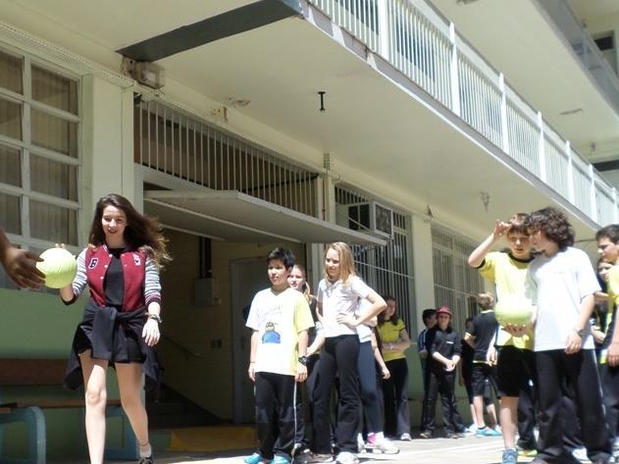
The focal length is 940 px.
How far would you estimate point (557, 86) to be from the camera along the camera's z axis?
2188 centimetres

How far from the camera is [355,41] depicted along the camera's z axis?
10299mm

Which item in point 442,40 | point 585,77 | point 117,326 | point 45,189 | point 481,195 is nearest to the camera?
point 117,326

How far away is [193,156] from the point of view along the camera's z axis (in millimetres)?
11811

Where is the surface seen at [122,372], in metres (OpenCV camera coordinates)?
(-1.28, 0.96, 6.33)

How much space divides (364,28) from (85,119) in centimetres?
356

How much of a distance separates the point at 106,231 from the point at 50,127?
3486 mm

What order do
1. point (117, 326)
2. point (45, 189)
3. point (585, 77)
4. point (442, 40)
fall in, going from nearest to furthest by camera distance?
point (117, 326) → point (45, 189) → point (442, 40) → point (585, 77)

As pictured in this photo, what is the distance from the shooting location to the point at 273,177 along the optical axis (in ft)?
45.7

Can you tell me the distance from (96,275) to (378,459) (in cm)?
369

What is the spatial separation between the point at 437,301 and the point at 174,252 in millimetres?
5923

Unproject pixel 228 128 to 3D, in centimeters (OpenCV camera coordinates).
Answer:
(-103, -131, 1186)

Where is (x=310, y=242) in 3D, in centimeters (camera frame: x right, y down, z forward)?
(1, 16, 1367)

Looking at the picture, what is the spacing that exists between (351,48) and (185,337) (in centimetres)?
628

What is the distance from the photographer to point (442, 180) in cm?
1647

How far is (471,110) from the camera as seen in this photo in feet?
46.6

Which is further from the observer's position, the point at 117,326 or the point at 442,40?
the point at 442,40

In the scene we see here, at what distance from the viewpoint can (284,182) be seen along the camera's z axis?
14140 mm

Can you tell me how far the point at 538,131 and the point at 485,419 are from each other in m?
5.32

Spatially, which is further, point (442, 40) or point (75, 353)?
point (442, 40)

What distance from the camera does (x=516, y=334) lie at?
23.0 feet

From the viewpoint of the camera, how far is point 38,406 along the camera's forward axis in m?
7.99

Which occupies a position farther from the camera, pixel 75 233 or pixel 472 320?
pixel 472 320
